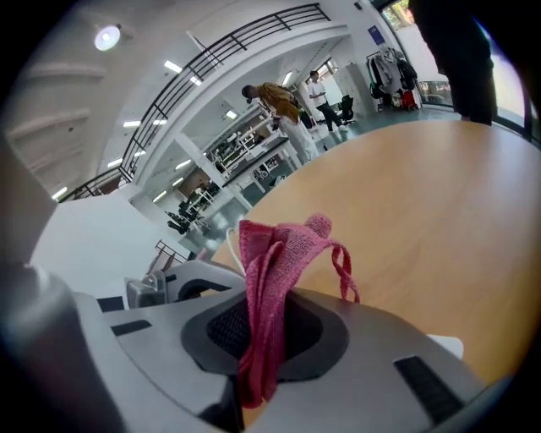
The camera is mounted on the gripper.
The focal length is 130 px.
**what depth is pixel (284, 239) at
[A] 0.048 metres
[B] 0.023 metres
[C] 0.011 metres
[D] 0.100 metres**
D

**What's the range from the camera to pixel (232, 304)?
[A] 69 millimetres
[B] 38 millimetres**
A

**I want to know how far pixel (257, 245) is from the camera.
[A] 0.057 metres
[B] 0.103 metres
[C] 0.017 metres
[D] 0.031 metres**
B

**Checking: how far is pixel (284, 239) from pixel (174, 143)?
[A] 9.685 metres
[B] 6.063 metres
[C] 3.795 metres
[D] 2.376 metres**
C

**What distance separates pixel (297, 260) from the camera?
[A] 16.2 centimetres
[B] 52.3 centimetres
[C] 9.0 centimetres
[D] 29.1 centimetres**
C

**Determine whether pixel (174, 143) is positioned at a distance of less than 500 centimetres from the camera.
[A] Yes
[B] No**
A

